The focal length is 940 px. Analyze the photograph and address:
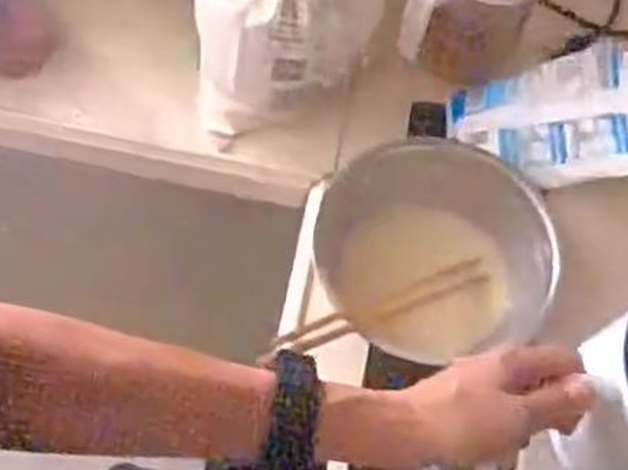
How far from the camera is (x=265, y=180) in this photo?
757 millimetres

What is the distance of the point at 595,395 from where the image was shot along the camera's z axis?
1.716ft

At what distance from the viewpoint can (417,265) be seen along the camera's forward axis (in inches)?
28.96

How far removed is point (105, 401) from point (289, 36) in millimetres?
347

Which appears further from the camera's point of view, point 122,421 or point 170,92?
point 170,92

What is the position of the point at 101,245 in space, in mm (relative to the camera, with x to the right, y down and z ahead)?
(-185, 9, 804)

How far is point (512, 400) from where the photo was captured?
0.497 m

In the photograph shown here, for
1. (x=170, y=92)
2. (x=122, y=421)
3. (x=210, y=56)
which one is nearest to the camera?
(x=122, y=421)

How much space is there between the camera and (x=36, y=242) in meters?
0.805

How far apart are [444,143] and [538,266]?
0.371 feet

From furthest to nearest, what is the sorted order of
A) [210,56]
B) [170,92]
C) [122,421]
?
[170,92]
[210,56]
[122,421]

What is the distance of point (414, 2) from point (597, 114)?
6.09 inches

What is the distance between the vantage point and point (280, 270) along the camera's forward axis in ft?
2.566

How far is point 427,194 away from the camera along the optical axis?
724mm

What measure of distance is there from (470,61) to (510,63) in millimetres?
39

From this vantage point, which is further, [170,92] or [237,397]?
[170,92]

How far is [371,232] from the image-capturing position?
0.742 meters

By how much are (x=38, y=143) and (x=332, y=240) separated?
0.259 m

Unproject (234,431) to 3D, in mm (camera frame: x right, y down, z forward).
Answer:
(-41, 101, 480)

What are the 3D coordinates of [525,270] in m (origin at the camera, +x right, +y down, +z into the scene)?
(0.155, 0.026, 0.706)

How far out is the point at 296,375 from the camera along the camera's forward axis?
486mm

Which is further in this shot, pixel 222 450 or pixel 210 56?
pixel 210 56

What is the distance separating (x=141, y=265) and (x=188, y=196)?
0.267 feet
